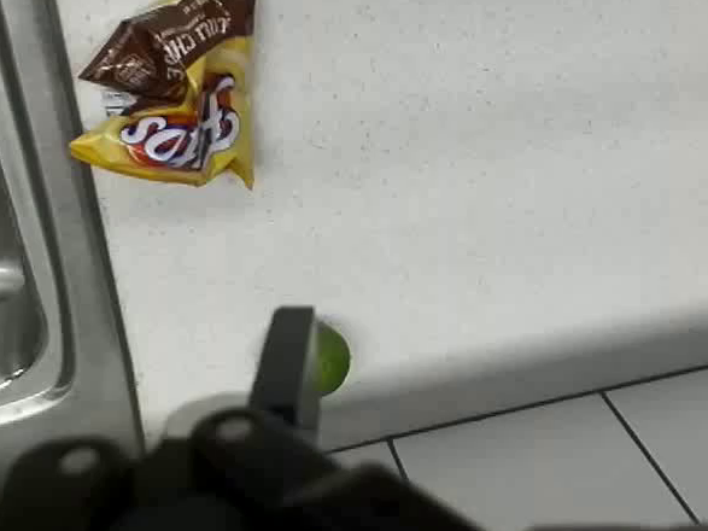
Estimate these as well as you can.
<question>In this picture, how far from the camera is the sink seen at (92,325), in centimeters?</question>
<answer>61.5</answer>
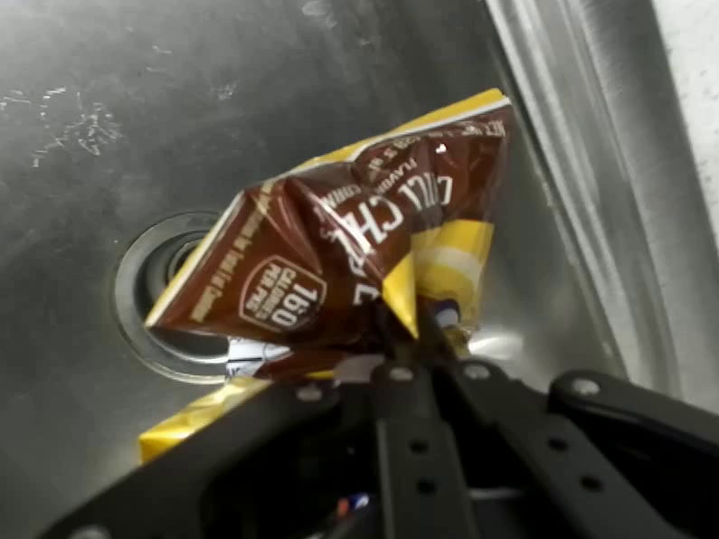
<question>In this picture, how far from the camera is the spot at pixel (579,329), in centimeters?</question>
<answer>32.8</answer>
